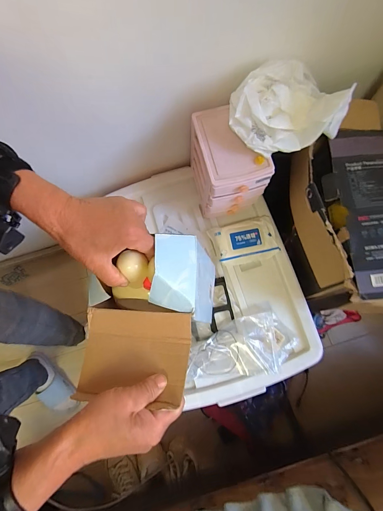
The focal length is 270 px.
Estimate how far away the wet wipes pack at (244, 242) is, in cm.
71.1
